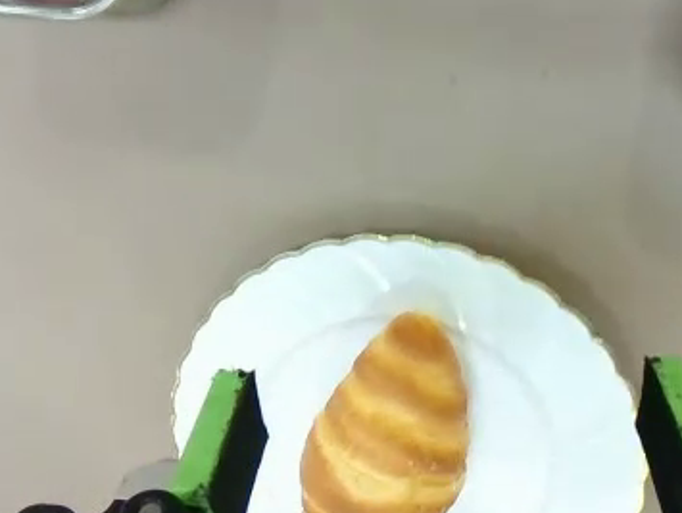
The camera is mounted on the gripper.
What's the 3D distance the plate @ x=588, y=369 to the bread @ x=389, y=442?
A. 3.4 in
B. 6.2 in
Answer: A.
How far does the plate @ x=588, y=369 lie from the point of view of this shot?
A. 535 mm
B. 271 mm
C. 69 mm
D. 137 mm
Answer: B.
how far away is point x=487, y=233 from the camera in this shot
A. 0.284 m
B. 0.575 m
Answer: A.
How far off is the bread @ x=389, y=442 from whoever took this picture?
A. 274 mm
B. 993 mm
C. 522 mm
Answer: A.
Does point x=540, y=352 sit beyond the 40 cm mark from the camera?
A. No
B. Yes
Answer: A.
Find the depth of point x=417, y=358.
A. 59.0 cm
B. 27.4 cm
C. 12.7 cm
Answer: B.
